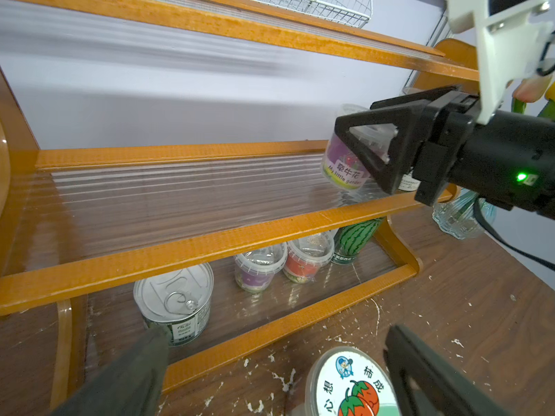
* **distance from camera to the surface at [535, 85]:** 361 millimeters.
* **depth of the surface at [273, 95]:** 541 millimeters.
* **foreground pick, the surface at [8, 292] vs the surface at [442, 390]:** The surface at [442, 390].
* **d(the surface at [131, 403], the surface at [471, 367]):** 446 millimeters.
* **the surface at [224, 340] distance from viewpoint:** 285 millimeters.
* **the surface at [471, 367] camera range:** 341 millimeters.
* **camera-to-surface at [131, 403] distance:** 79 millimeters.
